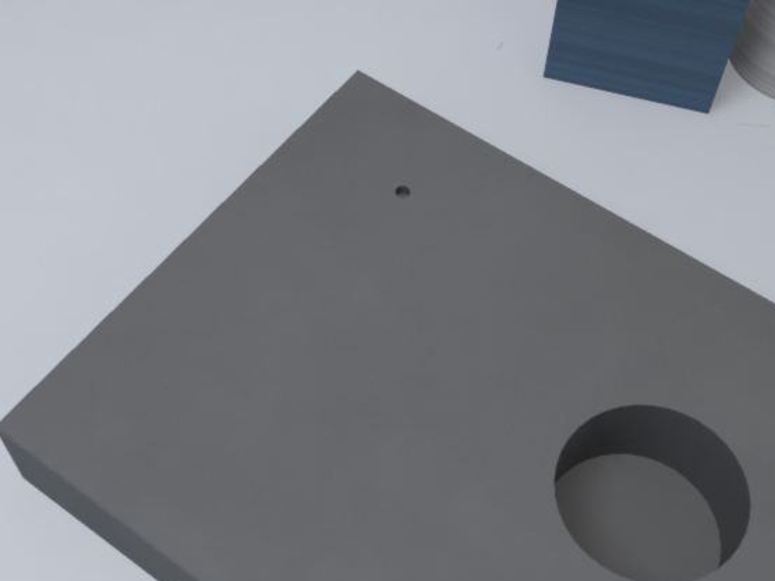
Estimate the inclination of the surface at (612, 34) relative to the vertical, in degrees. 0
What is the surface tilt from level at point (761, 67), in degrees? 84
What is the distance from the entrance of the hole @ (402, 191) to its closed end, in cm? 0.3
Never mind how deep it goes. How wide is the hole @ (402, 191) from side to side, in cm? 0.4
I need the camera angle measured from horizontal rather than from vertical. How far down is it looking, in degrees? 57
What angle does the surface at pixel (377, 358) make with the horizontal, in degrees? 0
